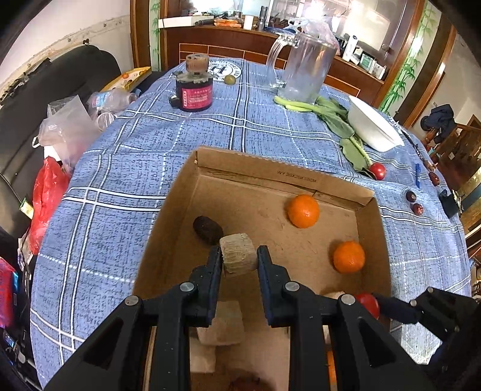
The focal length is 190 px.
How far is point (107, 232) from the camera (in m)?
0.144
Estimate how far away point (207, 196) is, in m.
0.181
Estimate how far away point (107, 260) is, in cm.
13.1
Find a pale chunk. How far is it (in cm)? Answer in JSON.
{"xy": [238, 253], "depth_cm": 10.9}
